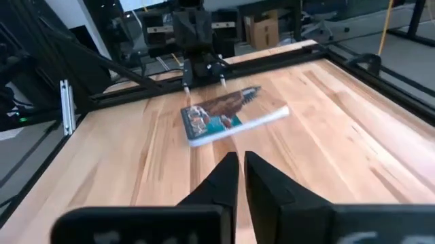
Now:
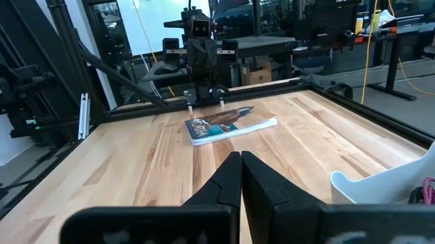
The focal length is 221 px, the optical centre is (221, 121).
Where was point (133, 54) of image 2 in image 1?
[124, 10]
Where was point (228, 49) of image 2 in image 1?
[225, 20]
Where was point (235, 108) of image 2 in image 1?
[238, 88]
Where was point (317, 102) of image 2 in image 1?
[337, 79]
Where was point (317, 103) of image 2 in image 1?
[336, 80]
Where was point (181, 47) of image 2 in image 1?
[166, 22]
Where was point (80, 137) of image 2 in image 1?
[67, 133]
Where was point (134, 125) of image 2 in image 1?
[125, 113]
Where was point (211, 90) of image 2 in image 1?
[209, 66]
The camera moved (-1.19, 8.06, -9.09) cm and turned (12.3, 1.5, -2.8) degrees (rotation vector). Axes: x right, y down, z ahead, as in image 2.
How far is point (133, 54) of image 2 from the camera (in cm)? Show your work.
Match in image 1: (124, 10)
Lens distortion: small
Corrected for the turn = (124, 10) rotated by (-12.3, -1.5, 2.8) degrees = (129, 59)
Parallax in y = 59 - 54 = 5 px, too small to triangulate
Depth by eye ≈ 295.1 cm
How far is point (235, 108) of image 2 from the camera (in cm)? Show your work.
Match in image 1: (238, 88)
Lens distortion: small
Corrected for the turn = (238, 88) rotated by (-12.3, -1.5, 2.8) degrees = (232, 136)
Parallax in y = 136 - 108 = 28 px
Pixels from centre = 136 - 121 = 15 px
Depth = (focal length · move down - pixels from centre · move ahead) / parallax = (221 · 8.06 - 15 · (-9.09)) / 28 = (1781.26 - (-136.35)) / 28 = 1917.61 / 28 = 68.5 cm
